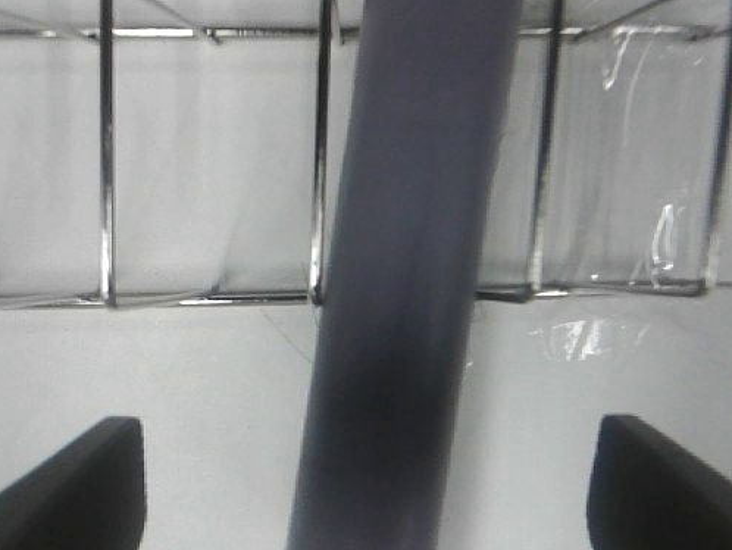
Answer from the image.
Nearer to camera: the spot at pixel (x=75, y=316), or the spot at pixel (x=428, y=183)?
The spot at pixel (x=428, y=183) is closer to the camera.
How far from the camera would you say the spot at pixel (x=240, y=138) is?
I'd estimate 23.4 cm.
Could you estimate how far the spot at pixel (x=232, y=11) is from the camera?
The camera is 23.0 cm from the spot at pixel (x=232, y=11).
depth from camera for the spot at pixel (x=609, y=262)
Roughly 23.9 cm.
